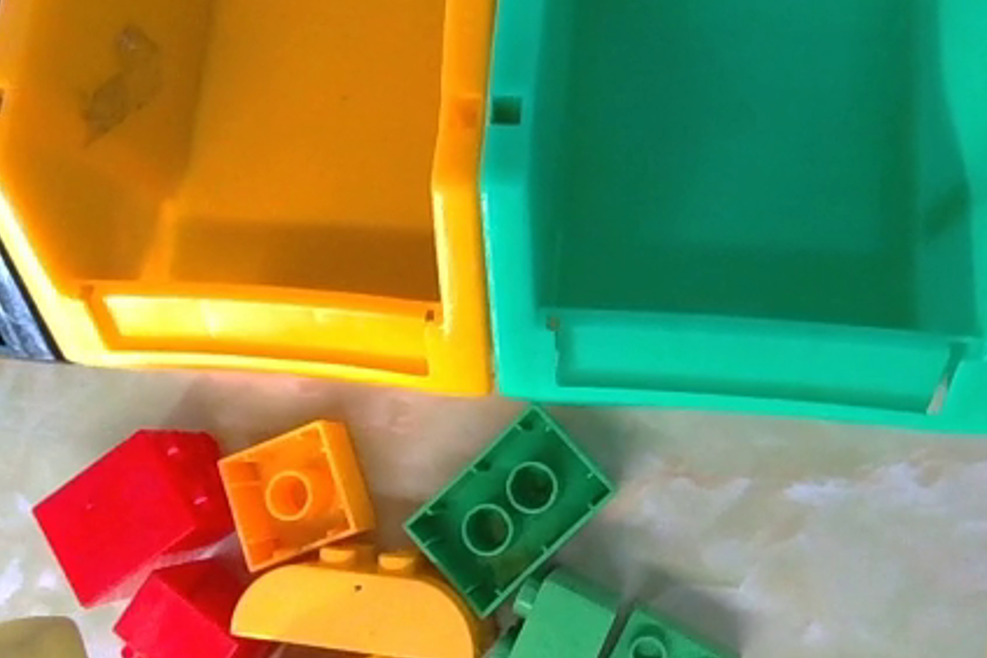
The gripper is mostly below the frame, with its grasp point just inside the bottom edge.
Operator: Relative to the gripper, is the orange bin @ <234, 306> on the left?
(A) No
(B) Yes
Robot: B
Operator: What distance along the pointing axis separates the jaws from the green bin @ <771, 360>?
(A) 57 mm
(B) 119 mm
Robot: B
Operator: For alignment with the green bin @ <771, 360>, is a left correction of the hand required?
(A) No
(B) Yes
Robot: A
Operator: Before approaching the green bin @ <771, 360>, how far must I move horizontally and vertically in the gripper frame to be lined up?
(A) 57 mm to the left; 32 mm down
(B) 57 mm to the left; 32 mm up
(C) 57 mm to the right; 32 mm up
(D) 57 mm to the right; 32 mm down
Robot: D
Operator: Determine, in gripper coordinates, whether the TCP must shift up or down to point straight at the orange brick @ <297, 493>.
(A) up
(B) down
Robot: B
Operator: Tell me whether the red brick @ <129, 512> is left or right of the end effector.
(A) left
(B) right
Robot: A
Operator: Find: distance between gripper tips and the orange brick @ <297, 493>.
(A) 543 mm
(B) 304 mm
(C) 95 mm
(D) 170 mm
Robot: D
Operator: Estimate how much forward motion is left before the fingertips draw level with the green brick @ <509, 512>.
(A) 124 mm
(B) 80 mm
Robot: A
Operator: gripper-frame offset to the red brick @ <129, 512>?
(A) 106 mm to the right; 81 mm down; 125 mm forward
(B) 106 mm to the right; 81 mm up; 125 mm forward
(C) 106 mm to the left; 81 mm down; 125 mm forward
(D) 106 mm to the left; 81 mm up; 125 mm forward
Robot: C
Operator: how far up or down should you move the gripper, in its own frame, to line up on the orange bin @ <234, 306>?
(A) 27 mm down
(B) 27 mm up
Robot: A
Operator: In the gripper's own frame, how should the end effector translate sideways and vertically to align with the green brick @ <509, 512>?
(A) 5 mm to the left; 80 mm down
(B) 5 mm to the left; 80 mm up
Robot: A
